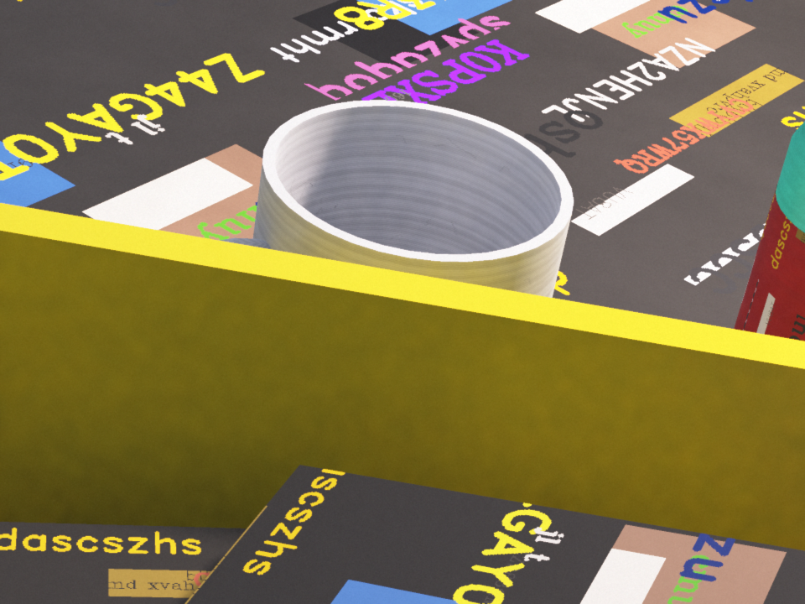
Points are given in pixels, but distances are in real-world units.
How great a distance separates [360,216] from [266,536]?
0.559ft

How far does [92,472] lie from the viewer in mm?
425

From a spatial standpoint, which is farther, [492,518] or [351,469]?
[351,469]

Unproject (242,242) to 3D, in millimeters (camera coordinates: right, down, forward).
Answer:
(-39, -15, 457)

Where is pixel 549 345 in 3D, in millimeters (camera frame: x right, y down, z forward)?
(31, 9, 396)

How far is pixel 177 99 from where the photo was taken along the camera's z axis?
70.4 centimetres

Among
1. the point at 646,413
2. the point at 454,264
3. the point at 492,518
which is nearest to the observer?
the point at 492,518

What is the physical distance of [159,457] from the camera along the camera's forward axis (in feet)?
1.38

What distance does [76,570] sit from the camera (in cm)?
37.2

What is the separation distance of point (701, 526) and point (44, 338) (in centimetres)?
15.1

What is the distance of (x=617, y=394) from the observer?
401mm

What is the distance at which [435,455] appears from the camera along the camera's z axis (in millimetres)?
414

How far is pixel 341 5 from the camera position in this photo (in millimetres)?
795

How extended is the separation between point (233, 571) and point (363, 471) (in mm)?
69

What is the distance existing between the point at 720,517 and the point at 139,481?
131mm

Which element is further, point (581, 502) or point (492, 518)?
point (581, 502)

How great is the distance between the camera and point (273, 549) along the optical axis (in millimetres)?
359

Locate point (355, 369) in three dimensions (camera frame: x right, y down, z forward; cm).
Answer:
(-1.0, 1.5, 40.3)

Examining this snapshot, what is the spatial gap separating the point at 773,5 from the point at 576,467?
19.81 inches

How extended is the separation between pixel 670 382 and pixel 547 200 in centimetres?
10.0

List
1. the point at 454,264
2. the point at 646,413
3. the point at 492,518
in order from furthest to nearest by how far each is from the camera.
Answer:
the point at 454,264, the point at 646,413, the point at 492,518

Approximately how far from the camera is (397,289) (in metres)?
0.40

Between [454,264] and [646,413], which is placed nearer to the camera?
[646,413]
